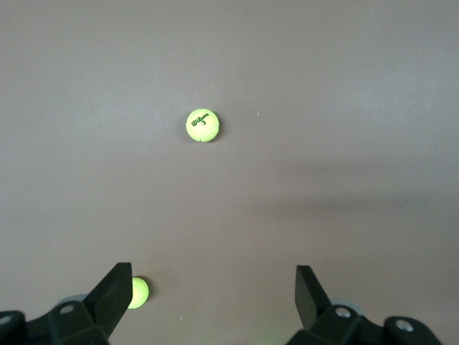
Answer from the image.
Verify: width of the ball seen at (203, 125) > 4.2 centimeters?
yes
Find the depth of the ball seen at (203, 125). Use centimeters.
About 55.8 centimeters.
